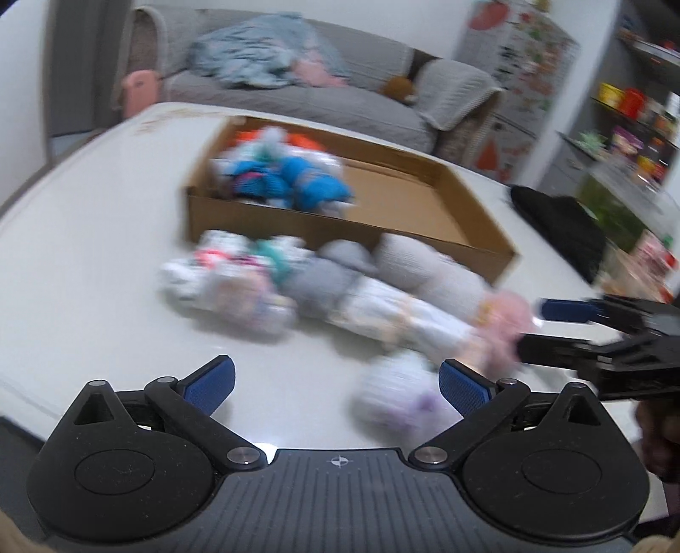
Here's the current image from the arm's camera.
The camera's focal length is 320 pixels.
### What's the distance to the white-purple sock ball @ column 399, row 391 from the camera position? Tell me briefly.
About 16.6 cm.

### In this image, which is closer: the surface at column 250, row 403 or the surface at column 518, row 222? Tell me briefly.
The surface at column 250, row 403, I think.

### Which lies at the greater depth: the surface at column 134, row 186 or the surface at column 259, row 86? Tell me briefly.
The surface at column 259, row 86, I'd say.

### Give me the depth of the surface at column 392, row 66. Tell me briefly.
Looks like 147.6 cm.

